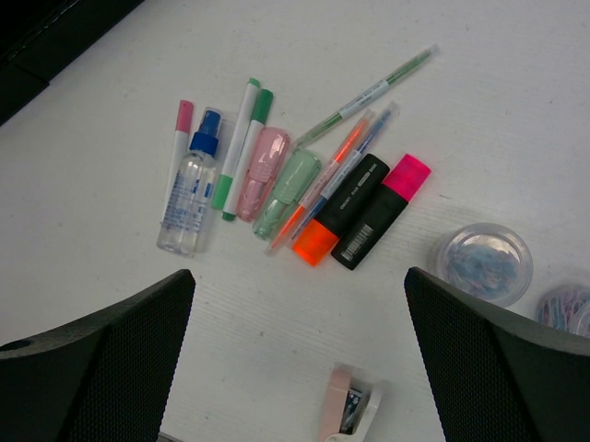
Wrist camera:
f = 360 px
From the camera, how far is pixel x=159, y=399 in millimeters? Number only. 113
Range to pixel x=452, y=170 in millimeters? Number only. 301
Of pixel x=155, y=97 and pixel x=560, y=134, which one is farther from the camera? pixel x=155, y=97
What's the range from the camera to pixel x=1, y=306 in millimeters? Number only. 359
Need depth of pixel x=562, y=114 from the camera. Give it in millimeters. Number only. 291
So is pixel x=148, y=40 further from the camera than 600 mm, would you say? no
